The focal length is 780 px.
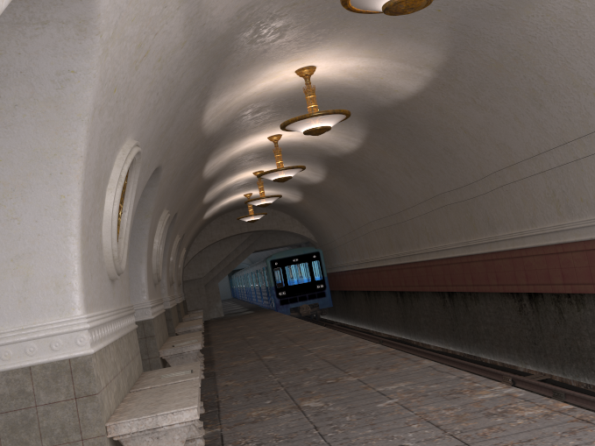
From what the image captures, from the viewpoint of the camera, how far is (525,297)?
12.3 m

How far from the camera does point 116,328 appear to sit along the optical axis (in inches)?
257

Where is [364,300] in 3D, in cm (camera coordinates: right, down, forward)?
(211, 247, 2476)

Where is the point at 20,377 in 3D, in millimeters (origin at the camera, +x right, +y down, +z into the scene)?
(-1774, 988, 4964)

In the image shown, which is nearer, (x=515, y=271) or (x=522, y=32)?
(x=522, y=32)

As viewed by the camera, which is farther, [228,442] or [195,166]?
[195,166]

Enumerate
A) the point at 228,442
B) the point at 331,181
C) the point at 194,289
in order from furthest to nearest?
the point at 194,289
the point at 331,181
the point at 228,442

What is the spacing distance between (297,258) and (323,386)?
20.9 m

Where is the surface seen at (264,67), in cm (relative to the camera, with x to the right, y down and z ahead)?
(-43, -201, 1001)

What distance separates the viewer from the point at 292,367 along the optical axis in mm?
10463

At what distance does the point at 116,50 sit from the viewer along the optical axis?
16.0 ft

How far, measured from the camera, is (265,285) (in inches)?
1254

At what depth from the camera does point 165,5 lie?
5.39 metres

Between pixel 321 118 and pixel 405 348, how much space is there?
333 inches

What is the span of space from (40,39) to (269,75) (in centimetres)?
649

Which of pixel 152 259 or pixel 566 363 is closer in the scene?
pixel 566 363

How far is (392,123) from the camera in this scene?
13.4 metres

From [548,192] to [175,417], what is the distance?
6987 millimetres

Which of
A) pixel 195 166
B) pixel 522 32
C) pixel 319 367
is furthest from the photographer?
pixel 195 166

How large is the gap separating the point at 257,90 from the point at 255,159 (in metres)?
6.96

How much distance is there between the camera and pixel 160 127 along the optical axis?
812cm

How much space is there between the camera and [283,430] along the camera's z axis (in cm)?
637

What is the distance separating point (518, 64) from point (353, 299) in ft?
59.0
